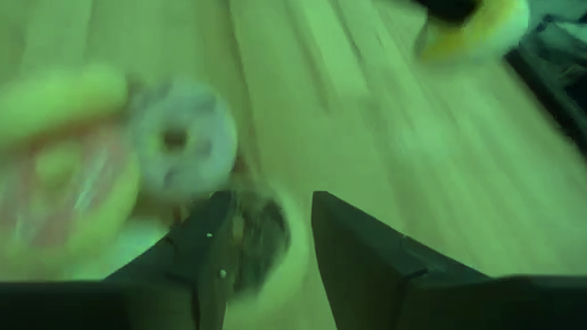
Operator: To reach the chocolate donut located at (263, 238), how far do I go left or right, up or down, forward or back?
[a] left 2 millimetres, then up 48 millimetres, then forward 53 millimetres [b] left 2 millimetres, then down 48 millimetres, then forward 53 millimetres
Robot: b
